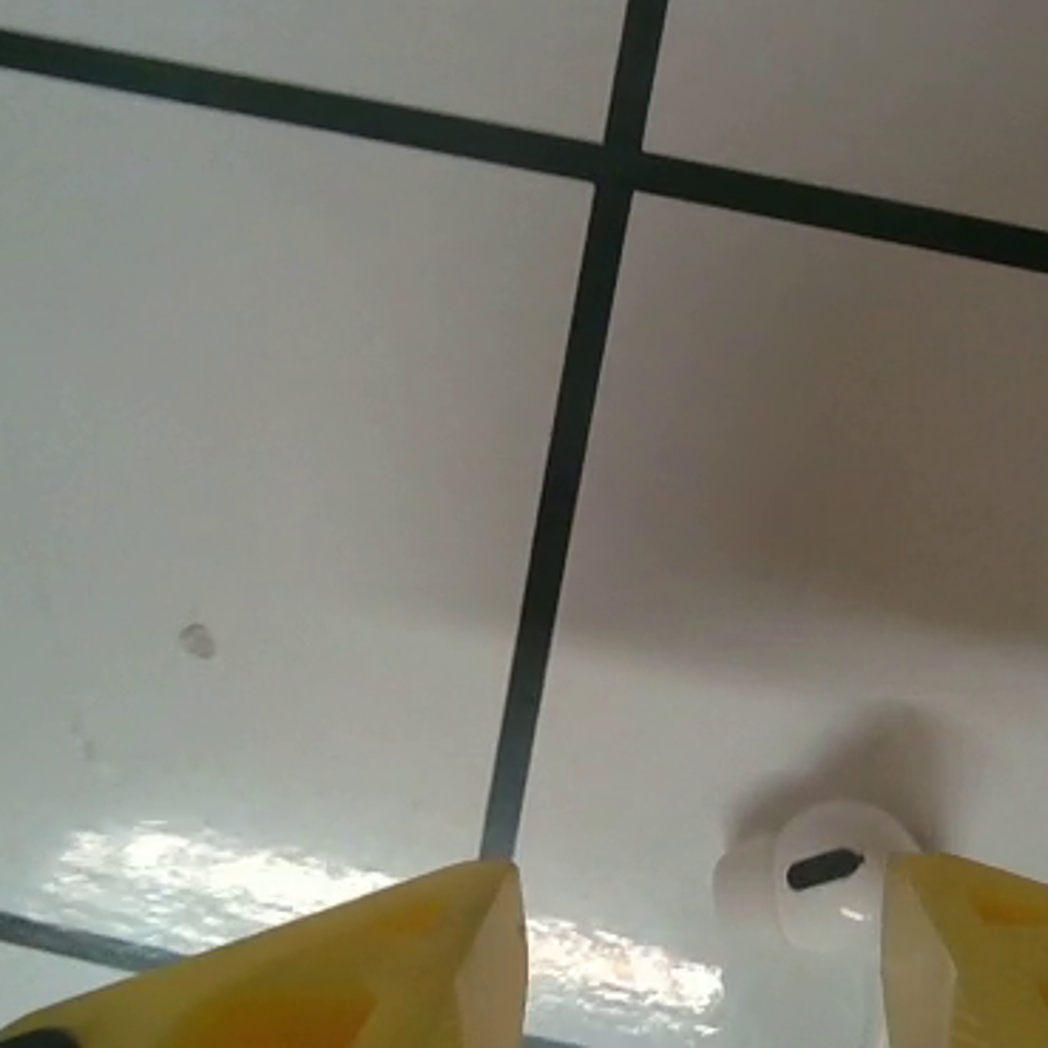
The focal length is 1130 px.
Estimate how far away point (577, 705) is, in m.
0.122
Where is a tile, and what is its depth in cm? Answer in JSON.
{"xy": [200, 379], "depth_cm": 11.9}
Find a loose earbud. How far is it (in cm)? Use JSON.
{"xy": [819, 870], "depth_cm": 11.2}
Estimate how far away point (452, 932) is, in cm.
7.6
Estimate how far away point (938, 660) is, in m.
0.118
